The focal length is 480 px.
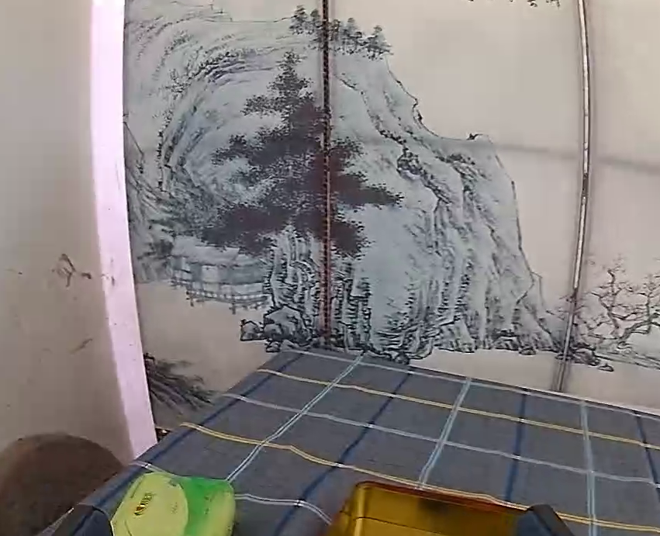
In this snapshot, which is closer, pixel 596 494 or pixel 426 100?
pixel 596 494

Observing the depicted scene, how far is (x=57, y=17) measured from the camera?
888 mm

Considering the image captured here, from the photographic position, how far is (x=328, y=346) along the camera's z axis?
39.46 inches

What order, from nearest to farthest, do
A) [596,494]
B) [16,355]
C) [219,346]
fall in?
1. [596,494]
2. [16,355]
3. [219,346]

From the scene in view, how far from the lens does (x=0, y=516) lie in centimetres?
67.9

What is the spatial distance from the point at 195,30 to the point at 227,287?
0.593 metres

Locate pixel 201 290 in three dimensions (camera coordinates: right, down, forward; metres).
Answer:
(-0.292, 0.046, 1.063)

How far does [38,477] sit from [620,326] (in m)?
1.225

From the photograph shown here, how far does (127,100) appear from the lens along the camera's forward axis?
1.021m

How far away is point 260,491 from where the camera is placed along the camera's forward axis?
0.470m

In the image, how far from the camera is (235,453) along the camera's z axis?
553 millimetres

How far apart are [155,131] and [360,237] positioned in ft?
1.725

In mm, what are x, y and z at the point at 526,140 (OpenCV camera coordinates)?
(363, -253, 828)

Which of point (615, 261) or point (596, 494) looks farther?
point (615, 261)

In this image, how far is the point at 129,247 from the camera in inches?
43.18

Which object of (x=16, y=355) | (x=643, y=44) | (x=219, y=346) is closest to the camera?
(x=643, y=44)

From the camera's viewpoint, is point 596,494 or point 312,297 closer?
point 596,494

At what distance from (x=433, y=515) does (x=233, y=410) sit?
35.7cm

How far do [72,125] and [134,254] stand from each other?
1.191 feet

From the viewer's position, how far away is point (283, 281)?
1.003 metres

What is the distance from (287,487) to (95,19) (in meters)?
1.162

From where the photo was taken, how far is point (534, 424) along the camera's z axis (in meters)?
0.639

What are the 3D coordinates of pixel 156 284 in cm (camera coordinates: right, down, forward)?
(-41.4, 2.8, 109.5)
